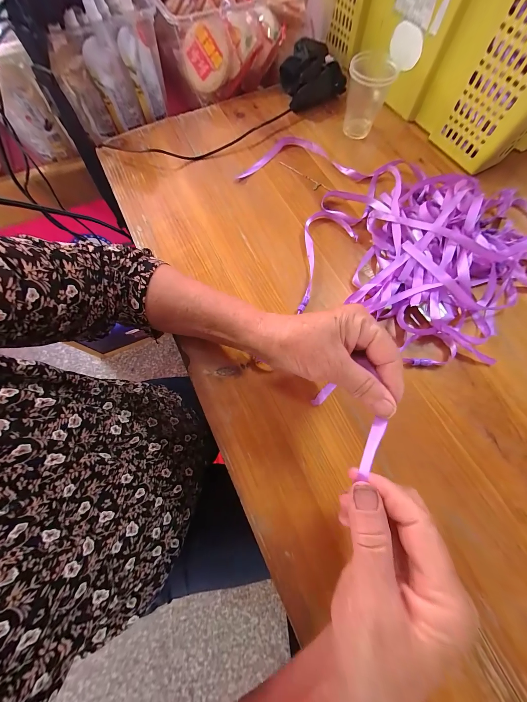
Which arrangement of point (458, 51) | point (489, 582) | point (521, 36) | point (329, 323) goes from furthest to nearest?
1. point (458, 51)
2. point (521, 36)
3. point (489, 582)
4. point (329, 323)

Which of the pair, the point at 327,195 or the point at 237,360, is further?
the point at 327,195

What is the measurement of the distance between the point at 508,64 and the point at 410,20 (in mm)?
162

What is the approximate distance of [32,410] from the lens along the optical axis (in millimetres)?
197

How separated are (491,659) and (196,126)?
2.428ft

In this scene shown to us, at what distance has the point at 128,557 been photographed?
25.2cm

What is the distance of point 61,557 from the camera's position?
18.8 centimetres

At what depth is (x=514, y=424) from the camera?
0.828 ft

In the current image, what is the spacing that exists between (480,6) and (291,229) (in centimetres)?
33.9

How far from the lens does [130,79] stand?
1.282ft

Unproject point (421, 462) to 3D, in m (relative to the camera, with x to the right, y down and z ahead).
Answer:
(0.164, 0.116, 0.245)

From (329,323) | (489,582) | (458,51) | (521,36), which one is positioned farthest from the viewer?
(458,51)

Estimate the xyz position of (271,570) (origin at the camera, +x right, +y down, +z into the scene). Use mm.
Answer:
(7, 206, 223)

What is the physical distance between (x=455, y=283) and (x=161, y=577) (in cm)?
50.9

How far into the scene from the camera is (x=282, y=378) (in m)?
0.272

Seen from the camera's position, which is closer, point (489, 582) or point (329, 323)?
point (329, 323)

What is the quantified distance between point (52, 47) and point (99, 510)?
23.72 inches

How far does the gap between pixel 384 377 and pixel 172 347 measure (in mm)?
1040

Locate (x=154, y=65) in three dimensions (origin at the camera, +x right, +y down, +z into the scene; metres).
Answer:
(-0.191, -0.500, 0.415)

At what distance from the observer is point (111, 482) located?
247 mm

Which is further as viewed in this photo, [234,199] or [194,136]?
[194,136]

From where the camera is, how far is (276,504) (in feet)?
0.776

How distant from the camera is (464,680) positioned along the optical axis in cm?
19.3
